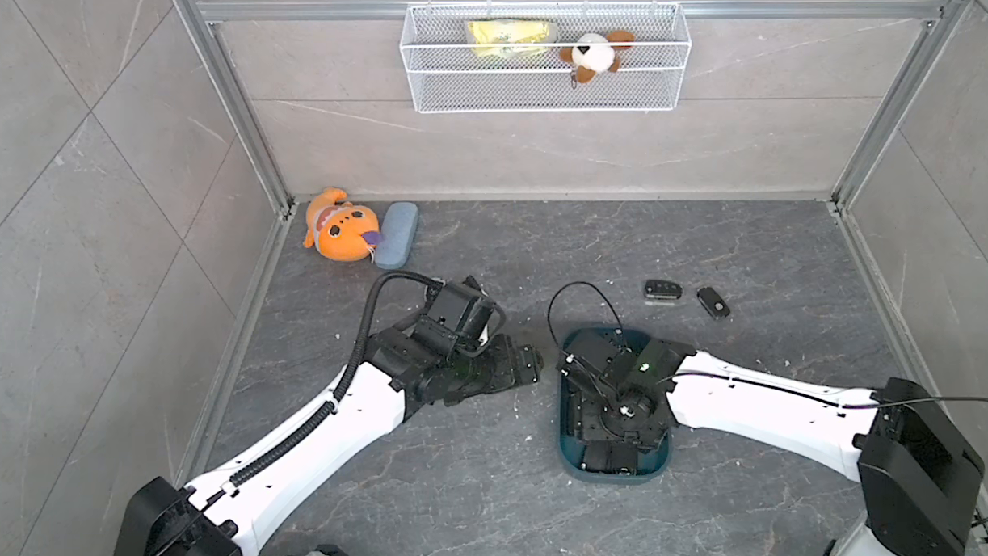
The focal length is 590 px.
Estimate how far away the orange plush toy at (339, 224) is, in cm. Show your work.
Edges: (307, 218), (371, 231)
Real span ~ 12.6 cm
Span in pixels = sqrt((371 - 307)**2 + (231 - 218)**2) = 65 px
Depth = focal length * real span / span in pixels = 590 * 12.6 / 65 = 114.4 cm
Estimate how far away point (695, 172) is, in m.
1.23
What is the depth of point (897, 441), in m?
0.52
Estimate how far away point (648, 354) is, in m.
0.63
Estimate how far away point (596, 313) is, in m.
1.06
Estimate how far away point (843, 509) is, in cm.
84.0
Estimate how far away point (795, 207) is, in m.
1.23
